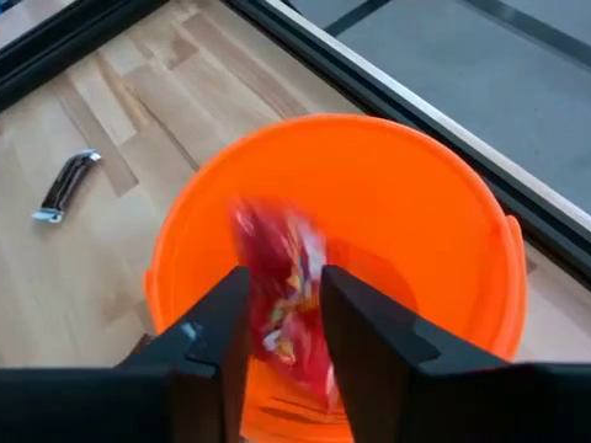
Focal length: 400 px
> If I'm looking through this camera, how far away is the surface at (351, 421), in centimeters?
Close to 8.7 cm.
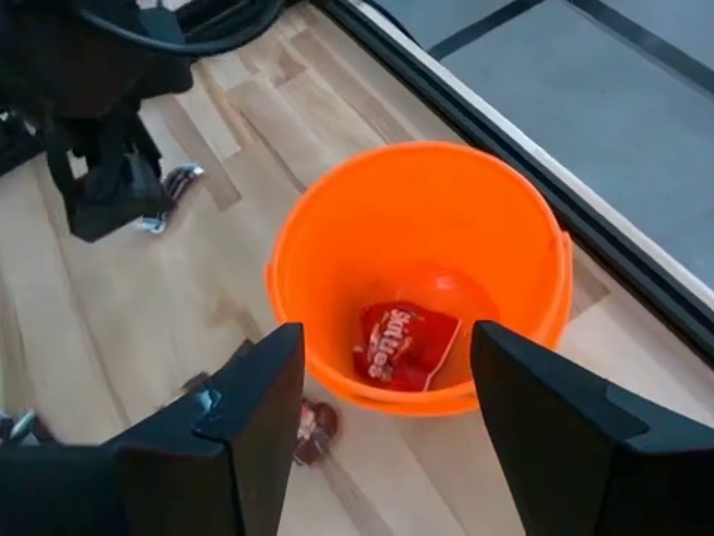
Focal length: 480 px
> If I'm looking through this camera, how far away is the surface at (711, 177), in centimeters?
Close to 128.7 cm.
